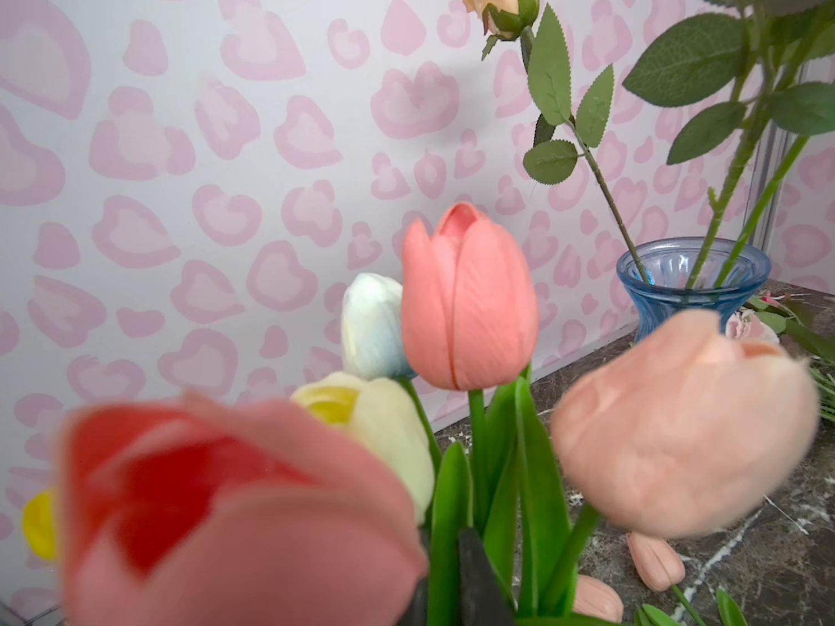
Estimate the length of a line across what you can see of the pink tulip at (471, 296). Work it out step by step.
Real span ≈ 3.1 cm
Edge pixels: (403, 296), (535, 296)
Span in the image = 535 - 403 = 132 px
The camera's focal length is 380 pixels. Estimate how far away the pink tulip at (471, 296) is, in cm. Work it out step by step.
Distance = focal length × real span / span in the image = 380 × 3.1 / 132 = 8.9 cm
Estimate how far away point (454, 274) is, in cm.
8.5
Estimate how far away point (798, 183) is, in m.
0.633
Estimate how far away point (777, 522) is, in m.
0.335
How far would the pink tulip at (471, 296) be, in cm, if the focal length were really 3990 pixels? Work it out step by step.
Distance = focal length × real span / span in the image = 3990 × 3.1 / 132 = 93.7 cm
